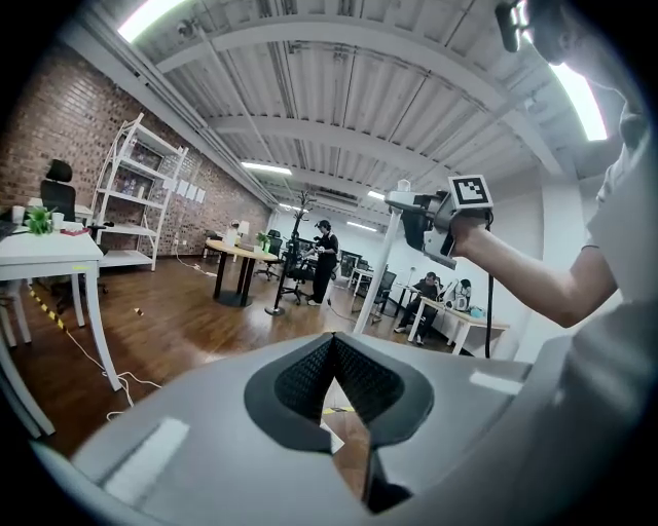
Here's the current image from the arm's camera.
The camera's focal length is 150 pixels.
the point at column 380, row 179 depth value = 337 centimeters
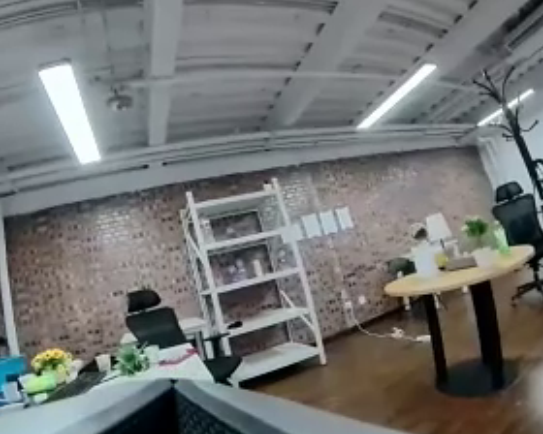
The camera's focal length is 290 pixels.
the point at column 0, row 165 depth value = 241 centimeters
